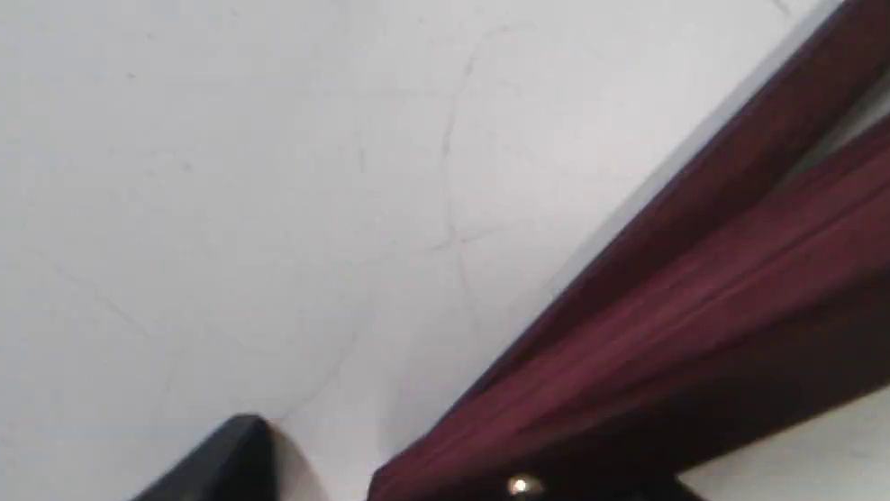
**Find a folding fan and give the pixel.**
(690, 297)

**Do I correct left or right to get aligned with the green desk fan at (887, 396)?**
Not visible.

